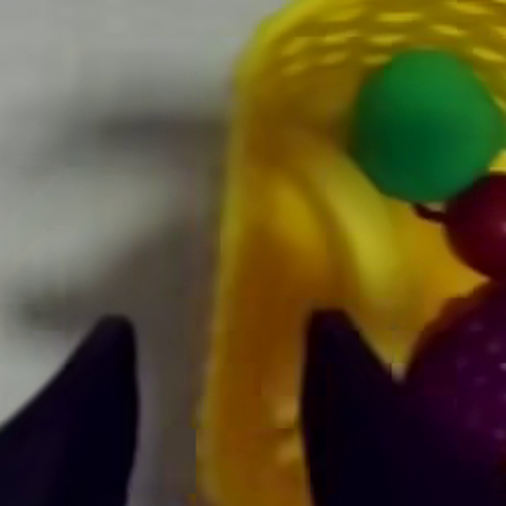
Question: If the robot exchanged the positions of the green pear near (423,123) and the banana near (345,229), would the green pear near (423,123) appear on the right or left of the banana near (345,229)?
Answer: left

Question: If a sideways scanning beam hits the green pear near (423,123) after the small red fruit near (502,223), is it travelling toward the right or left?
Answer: left

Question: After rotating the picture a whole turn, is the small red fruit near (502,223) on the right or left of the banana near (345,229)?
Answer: right

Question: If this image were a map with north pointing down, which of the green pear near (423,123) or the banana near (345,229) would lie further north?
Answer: the banana

